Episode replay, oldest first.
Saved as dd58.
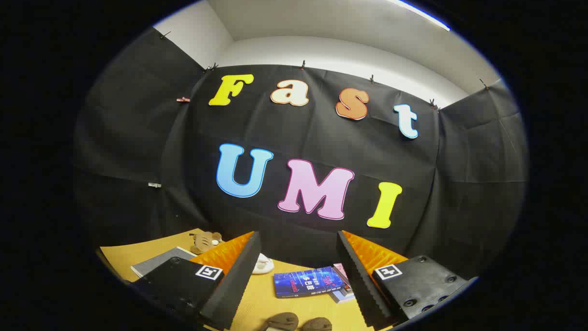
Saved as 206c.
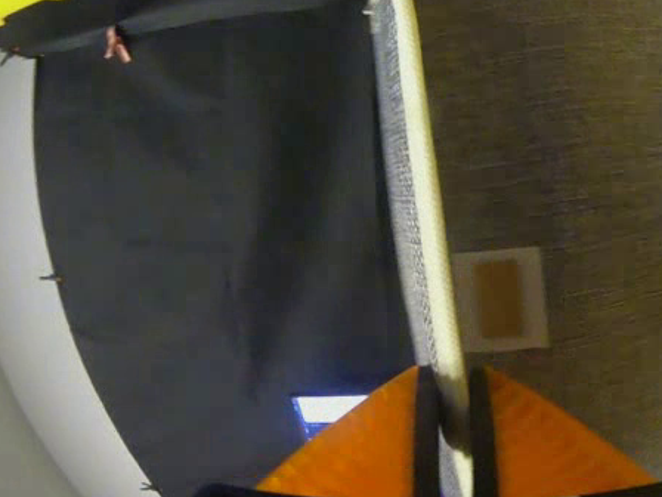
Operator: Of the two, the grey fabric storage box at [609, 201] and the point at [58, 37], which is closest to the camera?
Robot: the grey fabric storage box at [609, 201]
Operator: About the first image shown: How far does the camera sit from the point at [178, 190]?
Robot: about 96 cm
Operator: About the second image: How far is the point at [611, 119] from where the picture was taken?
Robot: about 14 cm
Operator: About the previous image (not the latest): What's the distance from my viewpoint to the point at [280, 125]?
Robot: about 91 cm
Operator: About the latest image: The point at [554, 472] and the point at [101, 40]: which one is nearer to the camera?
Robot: the point at [554, 472]
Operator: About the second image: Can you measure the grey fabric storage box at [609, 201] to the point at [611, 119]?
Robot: about 3 cm
